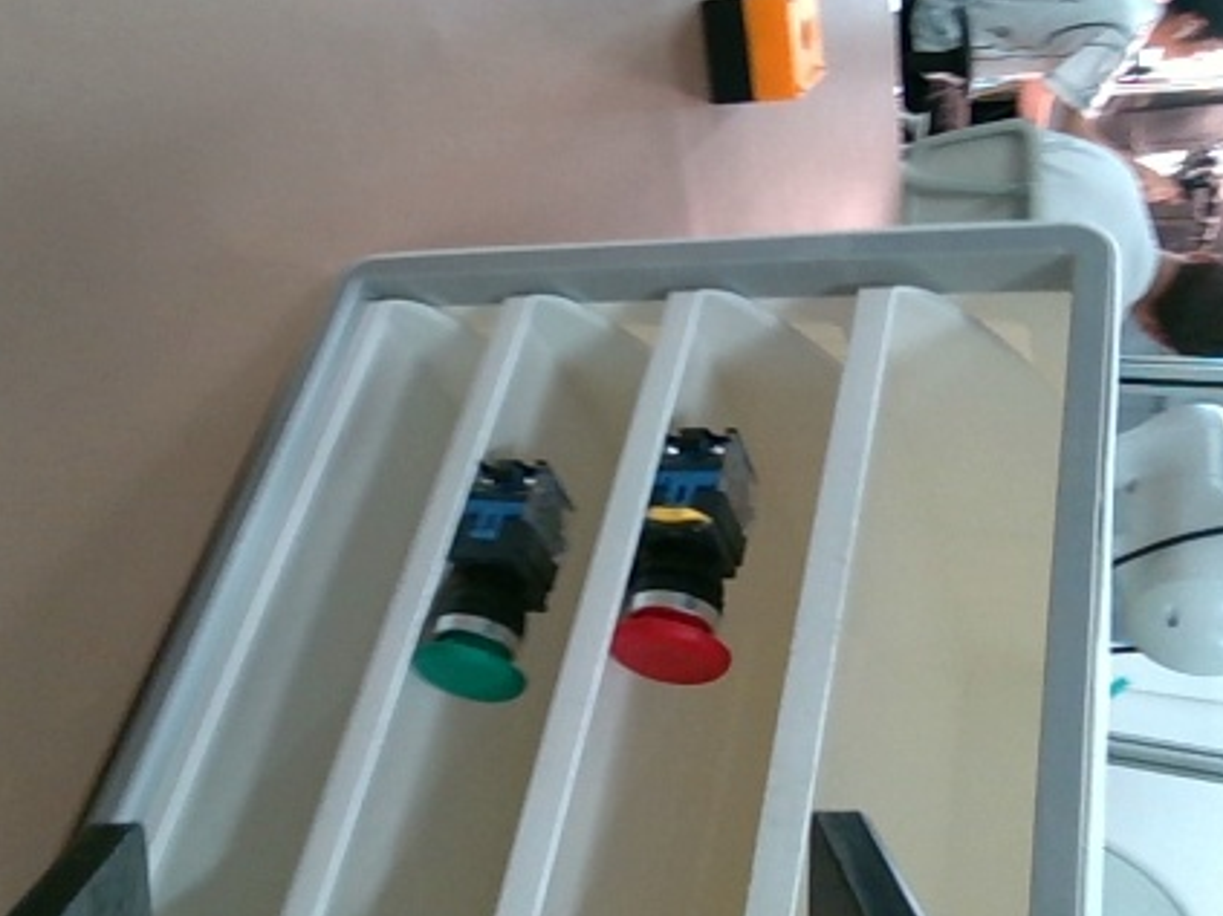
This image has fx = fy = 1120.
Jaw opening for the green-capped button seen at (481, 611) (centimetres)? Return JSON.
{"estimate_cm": 4}
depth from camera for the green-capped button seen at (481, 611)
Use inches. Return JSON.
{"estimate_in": 14}
